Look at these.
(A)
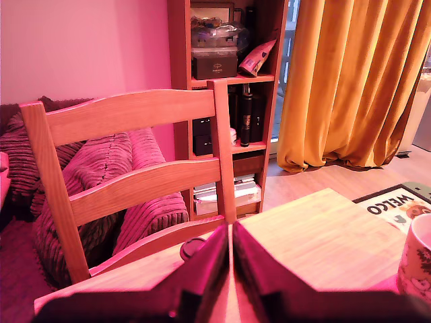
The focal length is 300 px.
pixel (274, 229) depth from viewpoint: 429 millimetres.
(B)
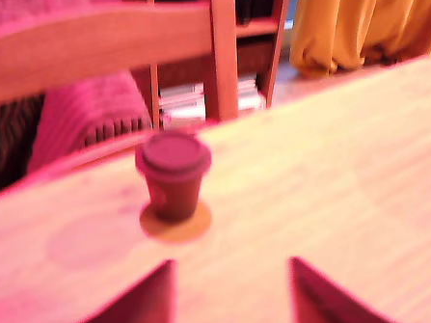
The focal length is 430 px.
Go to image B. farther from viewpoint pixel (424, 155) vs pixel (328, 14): Pixel (328, 14).
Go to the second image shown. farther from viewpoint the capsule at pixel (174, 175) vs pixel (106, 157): Pixel (106, 157).
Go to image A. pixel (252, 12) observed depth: 1232 millimetres.
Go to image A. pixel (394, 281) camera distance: 354 millimetres.
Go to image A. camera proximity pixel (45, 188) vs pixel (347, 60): Pixel (45, 188).
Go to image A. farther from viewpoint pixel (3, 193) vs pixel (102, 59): Pixel (102, 59).
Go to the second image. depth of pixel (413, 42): 1846 millimetres.
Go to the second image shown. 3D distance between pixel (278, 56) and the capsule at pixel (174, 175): 1171 millimetres.
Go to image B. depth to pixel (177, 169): 196 millimetres.
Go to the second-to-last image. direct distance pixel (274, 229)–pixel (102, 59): 1054 millimetres.
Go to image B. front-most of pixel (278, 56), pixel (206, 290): Pixel (206, 290).
